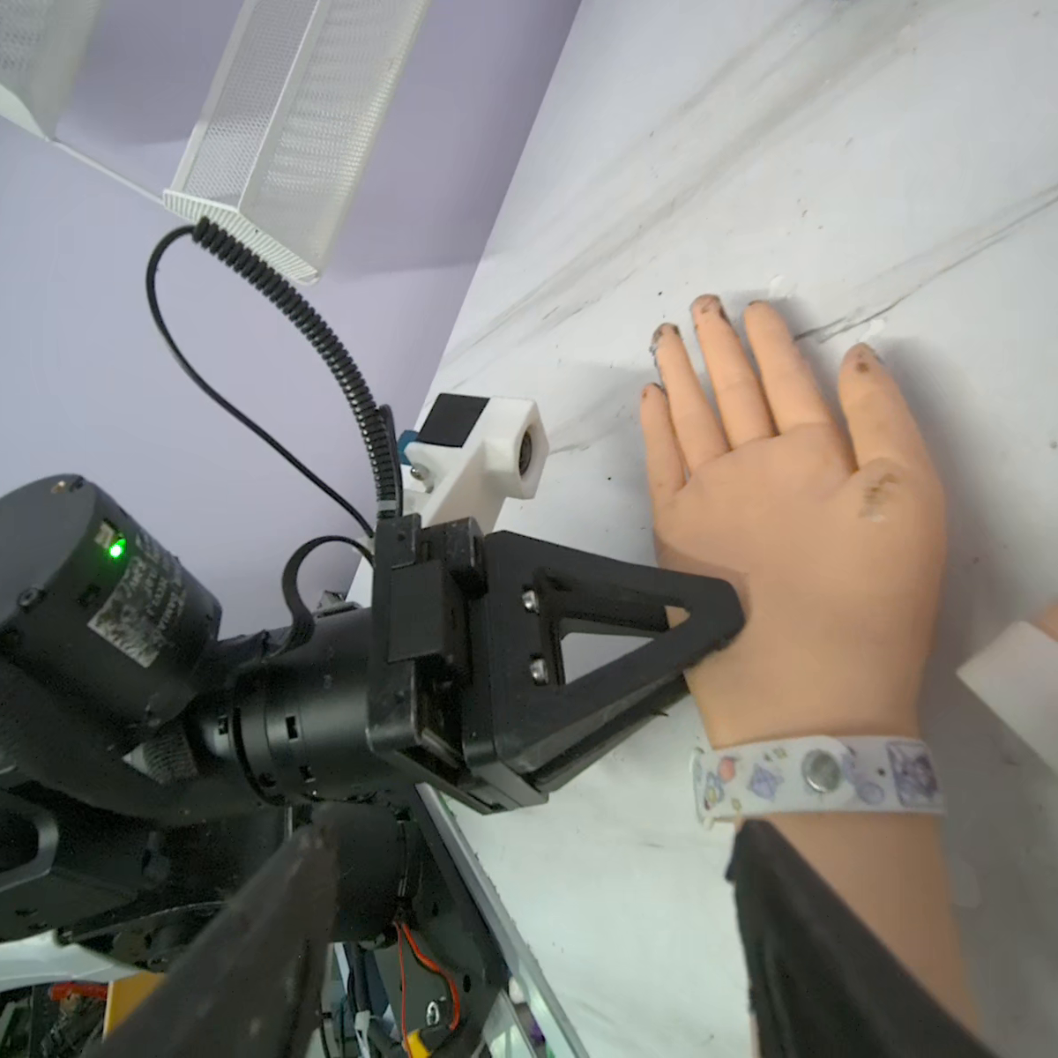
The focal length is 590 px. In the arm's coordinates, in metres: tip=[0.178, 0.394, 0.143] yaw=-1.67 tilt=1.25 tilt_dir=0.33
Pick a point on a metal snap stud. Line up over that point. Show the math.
Metal snap stud: pixel (820, 772)
Going straight down, the gripper lands at: (891, 893)
Error right in the picture ~ 0.011 m (measured parallel to the ground, though from here the point appears left of the landing spot)
Error up in the picture ~ 0.020 m
Picture right, in the arm's axes = (cos(yaw), sin(yaw)) = (cos(-1.67), sin(-1.67)) = (-0.099, -0.995)
Picture up, in the arm's axes = (-sin(yaw), cos(yaw)) = (0.995, -0.099)
Move = error right * picture right + error up * picture up = 0.011 * (-0.099, -0.995) + 0.020 * (0.995, -0.099) = (0.019, -0.013) m
Target = tip + move = (0.178, 0.394) + (0.019, -0.013) = (0.197, 0.381) m
Length of the move = sqrt(0.019**2 + (-0.013)**2) = 0.023 m
Already lined up (within 0.02 m)? 0.023 >= 0.02, so no
